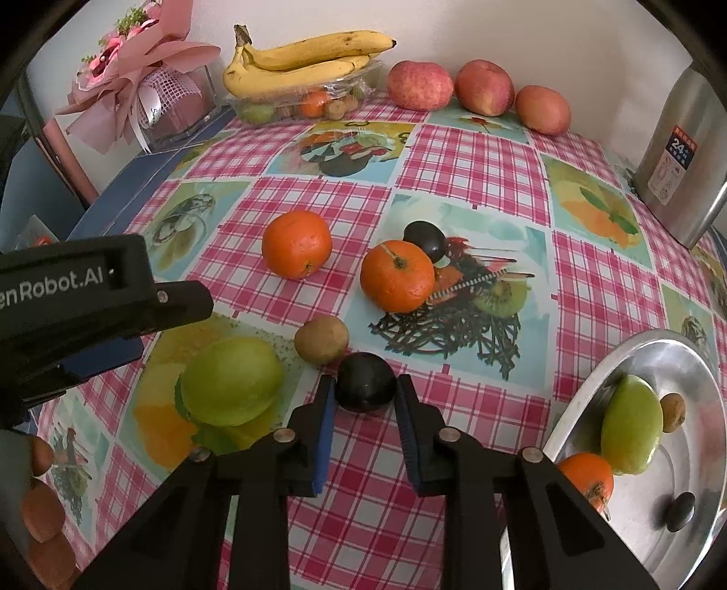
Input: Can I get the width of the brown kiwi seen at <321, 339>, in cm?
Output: Approximately 2.6cm.
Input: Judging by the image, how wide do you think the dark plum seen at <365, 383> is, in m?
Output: Approximately 0.026m.
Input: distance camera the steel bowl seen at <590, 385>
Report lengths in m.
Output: Approximately 0.086m.
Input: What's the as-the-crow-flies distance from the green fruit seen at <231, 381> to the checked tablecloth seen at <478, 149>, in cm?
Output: Approximately 26.5cm.
